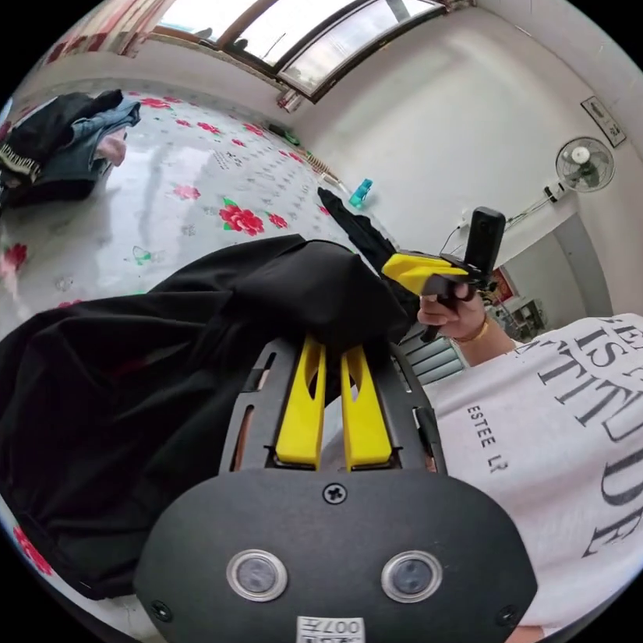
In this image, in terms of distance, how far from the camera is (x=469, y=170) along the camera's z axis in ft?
4.085

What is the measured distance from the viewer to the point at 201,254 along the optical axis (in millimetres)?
473

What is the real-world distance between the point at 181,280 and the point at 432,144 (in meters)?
2.022

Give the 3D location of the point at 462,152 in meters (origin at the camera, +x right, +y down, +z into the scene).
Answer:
(1.087, -1.367, 1.212)

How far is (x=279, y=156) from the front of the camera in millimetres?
1290

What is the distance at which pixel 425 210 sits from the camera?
1.555 metres

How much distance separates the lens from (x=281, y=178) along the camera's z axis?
1075 millimetres

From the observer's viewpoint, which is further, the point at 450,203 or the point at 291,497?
the point at 450,203

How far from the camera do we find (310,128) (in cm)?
173.9

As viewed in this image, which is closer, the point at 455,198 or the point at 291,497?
the point at 291,497

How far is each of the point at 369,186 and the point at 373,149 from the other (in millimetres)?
418

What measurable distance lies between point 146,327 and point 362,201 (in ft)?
6.162

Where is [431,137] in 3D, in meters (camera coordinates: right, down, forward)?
(0.863, -1.528, 1.287)

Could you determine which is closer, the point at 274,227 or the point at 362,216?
the point at 274,227

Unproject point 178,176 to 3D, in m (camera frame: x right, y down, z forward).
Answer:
(-0.477, -0.470, 0.548)

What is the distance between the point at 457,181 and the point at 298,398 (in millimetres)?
2011

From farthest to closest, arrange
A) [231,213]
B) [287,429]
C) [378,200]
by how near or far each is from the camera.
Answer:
1. [378,200]
2. [231,213]
3. [287,429]

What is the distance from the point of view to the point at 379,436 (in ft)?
0.215

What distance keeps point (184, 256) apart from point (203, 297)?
0.173 m

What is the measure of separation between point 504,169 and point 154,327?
86.39 inches

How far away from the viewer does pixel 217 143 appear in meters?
0.829

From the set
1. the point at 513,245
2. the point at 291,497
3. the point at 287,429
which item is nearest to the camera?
the point at 291,497

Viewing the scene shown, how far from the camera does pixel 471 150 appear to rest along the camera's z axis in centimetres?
117.0
